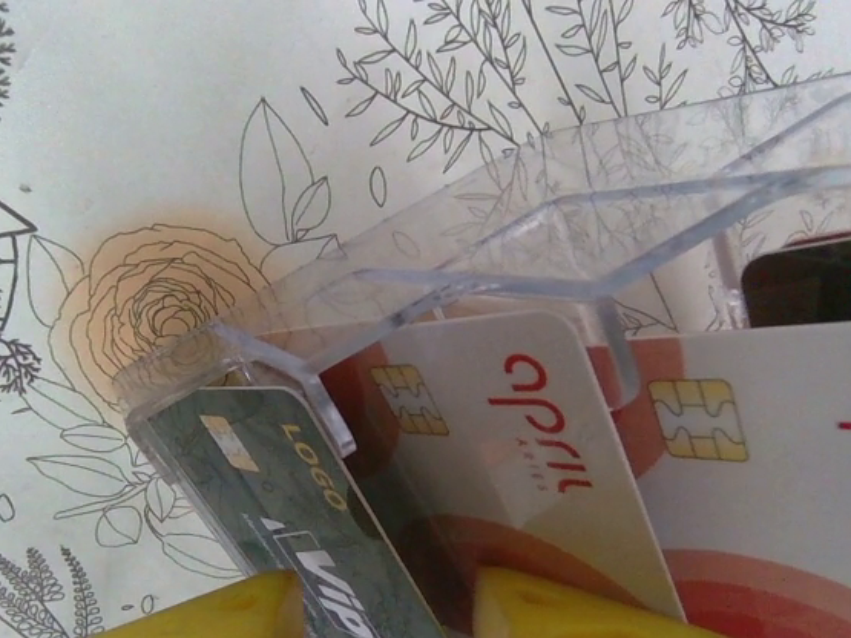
(1) If the pale credit cards seen at (546,460) is towed to the left on screen, is it being pulled toward the dark grey-green card seen at (322,528)?
(A) yes
(B) no
Solution: (A) yes
(2) If the arm must approach the dark grey-green card seen at (322,528) from the side without crossing over the pale credit cards seen at (546,460) in the image, should it come from the right or left?
(A) right
(B) left
Solution: (B) left
